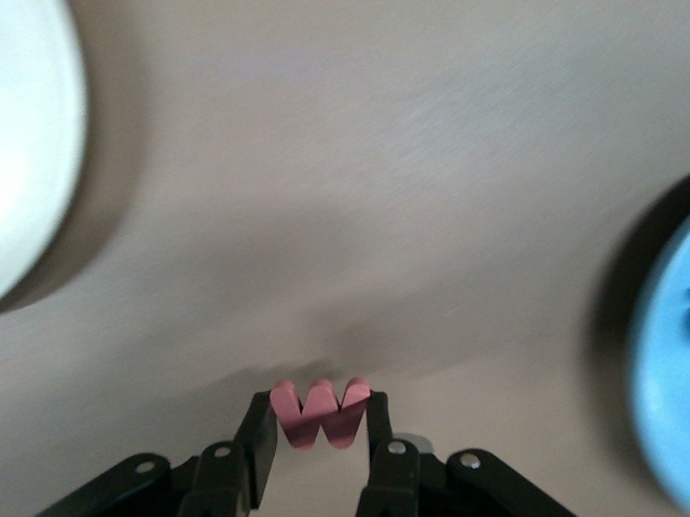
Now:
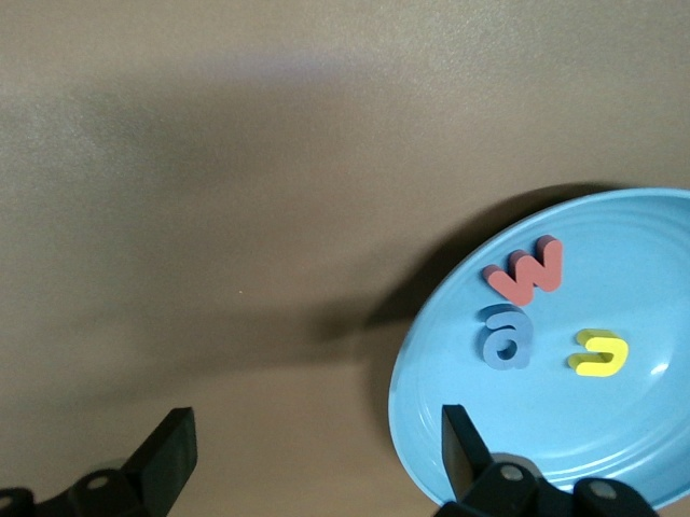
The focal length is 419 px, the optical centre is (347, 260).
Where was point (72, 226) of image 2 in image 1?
[292, 267]
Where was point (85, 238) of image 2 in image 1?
[304, 277]
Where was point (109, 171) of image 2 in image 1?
[329, 205]
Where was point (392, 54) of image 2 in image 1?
[573, 60]
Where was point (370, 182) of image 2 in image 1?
[567, 176]
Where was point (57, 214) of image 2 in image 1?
[278, 257]
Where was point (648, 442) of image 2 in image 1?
out of view
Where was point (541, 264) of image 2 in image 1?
out of view
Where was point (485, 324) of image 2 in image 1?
out of view
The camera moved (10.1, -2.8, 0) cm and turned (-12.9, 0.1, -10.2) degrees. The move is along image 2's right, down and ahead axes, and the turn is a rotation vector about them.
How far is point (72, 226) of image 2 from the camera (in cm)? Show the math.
In image 1: (292, 267)
Lens distortion: small
Without the rotation = (292, 267) rotated by (12.9, -0.1, 10.2) degrees = (298, 162)
Disparity in x = 298 - 72 = 226 px
Pixels from centre = 298 - 347 = -49 px
Depth = (focal length * move right - pixels from centre * move ahead) / disparity = (419 * 10.1 - (-49) * 0) / 226 = (4231.9 - 0) / 226 = 4231.9 / 226 = 18.7 cm
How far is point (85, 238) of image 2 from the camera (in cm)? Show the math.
In image 1: (304, 277)
Lens distortion: small
Without the rotation = (304, 277) rotated by (12.9, -0.1, 10.2) degrees = (309, 174)
Disparity in x = 309 - 85 = 224 px
Pixels from centre = 309 - 347 = -38 px
Depth = (focal length * move right - pixels from centre * move ahead) / disparity = (419 * 10.1 - (-38) * 0) / 224 = (4231.9 - 0) / 224 = 4231.9 / 224 = 18.9 cm
